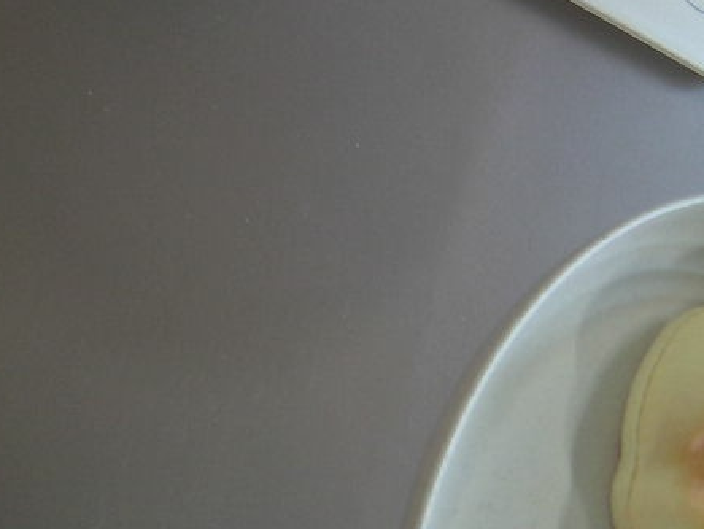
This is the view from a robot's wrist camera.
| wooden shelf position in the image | Wooden shelf not visible. |
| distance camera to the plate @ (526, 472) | 18 cm. |
